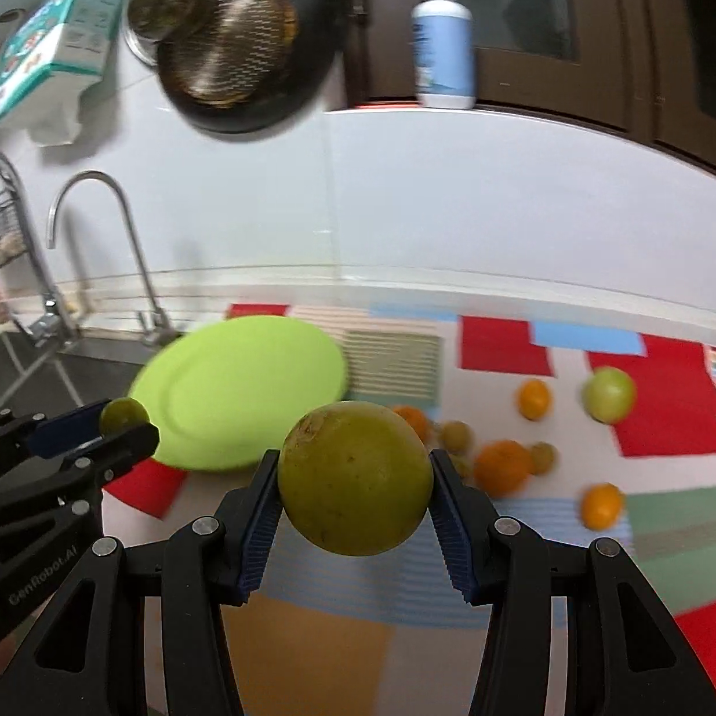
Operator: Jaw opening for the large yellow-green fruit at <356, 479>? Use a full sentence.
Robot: The estimated width of the large yellow-green fruit at <356, 479> is 4.4 cm.
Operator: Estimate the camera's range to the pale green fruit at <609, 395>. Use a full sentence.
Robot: The depth of the pale green fruit at <609, 395> is 25.3 cm.
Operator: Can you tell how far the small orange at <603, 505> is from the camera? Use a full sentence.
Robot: In camera coordinates, the small orange at <603, 505> has a depth of 18.5 cm.
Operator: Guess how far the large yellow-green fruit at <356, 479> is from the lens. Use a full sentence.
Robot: Looking through the camera, the large yellow-green fruit at <356, 479> is about 8.6 cm away.
